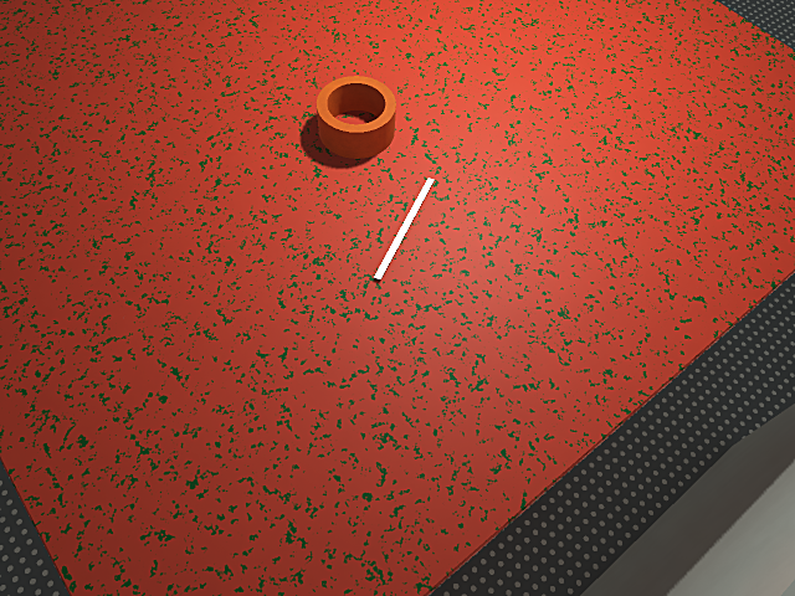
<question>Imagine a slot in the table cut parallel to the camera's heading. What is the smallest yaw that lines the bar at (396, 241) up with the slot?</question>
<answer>about 20°</answer>
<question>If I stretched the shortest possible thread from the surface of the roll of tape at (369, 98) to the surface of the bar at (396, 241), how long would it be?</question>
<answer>about 76 mm</answer>
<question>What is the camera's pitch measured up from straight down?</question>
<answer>about 31°</answer>
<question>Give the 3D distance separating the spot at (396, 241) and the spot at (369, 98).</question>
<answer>about 226 mm</answer>
